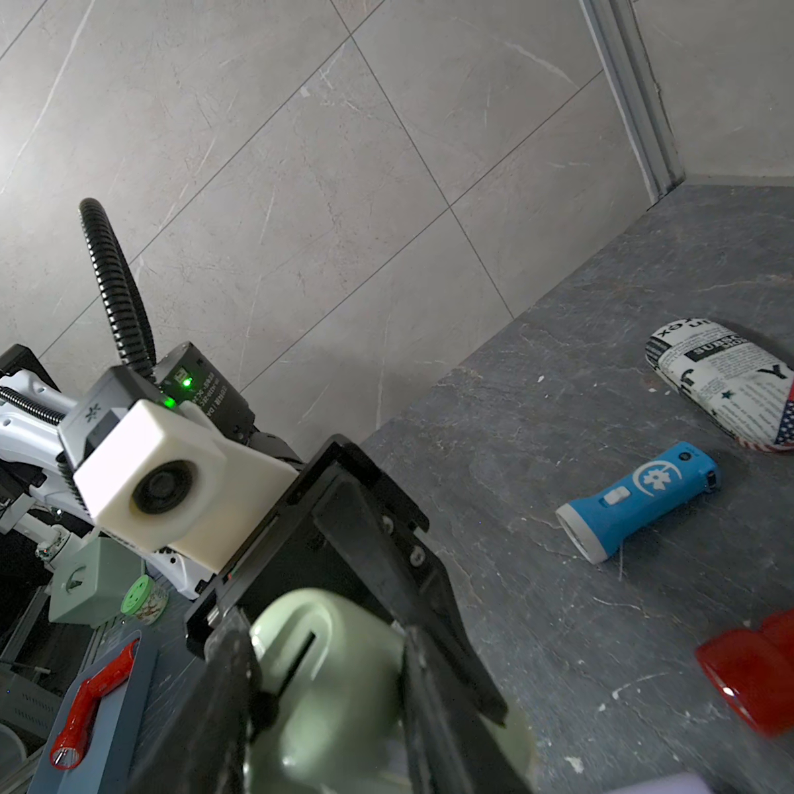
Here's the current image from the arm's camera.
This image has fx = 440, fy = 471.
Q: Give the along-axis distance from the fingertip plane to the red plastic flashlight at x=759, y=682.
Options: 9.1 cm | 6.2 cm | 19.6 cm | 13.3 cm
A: 9.1 cm
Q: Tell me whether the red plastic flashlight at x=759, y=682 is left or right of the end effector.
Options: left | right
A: right
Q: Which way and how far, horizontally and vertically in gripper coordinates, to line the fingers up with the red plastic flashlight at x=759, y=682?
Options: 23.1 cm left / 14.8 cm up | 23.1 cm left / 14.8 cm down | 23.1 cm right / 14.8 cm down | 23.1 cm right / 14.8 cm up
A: 23.1 cm right / 14.8 cm down
